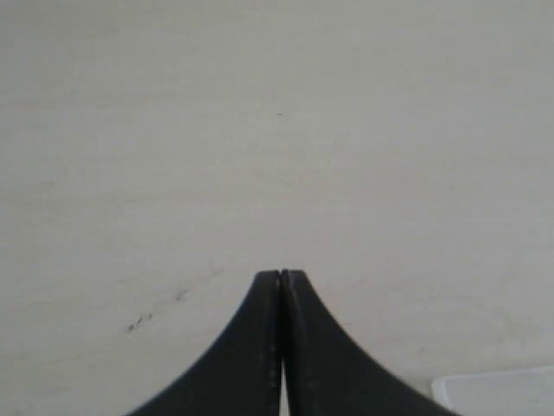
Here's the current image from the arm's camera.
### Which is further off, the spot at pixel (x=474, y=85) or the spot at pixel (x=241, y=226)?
The spot at pixel (x=474, y=85).

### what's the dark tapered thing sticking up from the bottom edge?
probably the gripper's fingers

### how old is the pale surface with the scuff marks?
can't tell from a photo

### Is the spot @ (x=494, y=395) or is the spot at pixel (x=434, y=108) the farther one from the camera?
The spot at pixel (x=434, y=108).

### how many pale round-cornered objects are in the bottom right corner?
There's one, partly in view.

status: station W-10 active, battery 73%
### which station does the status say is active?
The active station is W-10.

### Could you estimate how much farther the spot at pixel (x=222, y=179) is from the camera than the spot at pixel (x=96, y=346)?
~1.7 inches.

